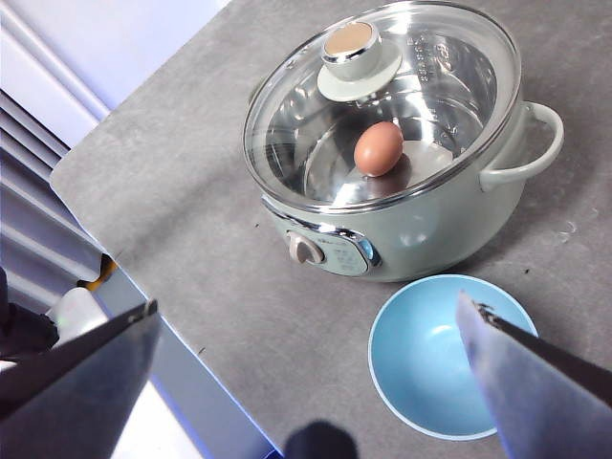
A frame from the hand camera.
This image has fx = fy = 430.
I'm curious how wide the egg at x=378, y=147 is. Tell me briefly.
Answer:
The egg at x=378, y=147: about 5.3 cm.
